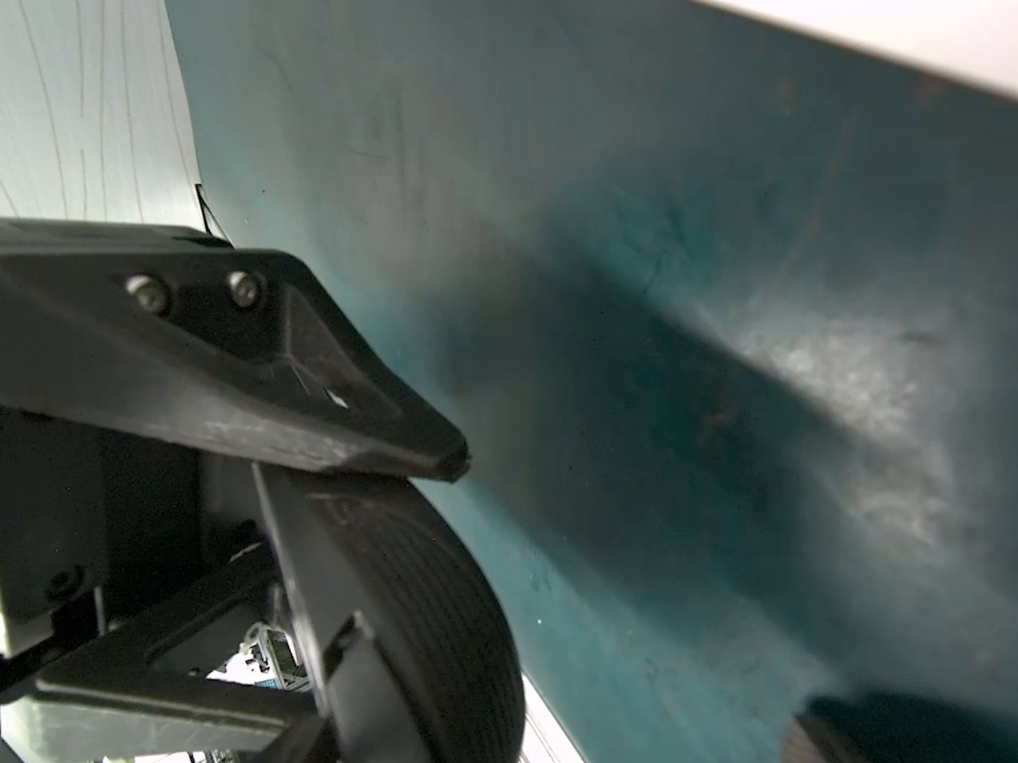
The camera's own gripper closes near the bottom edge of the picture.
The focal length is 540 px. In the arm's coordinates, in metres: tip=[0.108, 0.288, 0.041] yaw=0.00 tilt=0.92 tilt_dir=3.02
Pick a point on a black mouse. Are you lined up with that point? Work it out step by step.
Black mouse: at (424, 666)
Where the gripper would land if lowered straight down: (551, 751)
Offset right in the image ≈ -0.002 m
Offset up in the image ≈ 0.028 m
Image right, in the arm's axes = (cos(yaw), sin(yaw)) = (cos(0.00), sin(0.00)) = (1.000, 0.000)
Image up, in the arm's axes = (-sin(yaw), cos(yaw)) = (0.000, 1.000)
Move = offset right × image right + offset up × image up = -0.002 × (1.000, 0.000) + 0.028 × (0.000, 1.000) = (-0.002, 0.028) m
Target = tip + move = (0.108, 0.288) + (-0.002, 0.028) = (0.106, 0.316) m
Length of the move = √((-0.002)² + 0.028²) = 0.028 m
Lined up (within 0.02 m)? 0.028 ≥ 0.02, so no
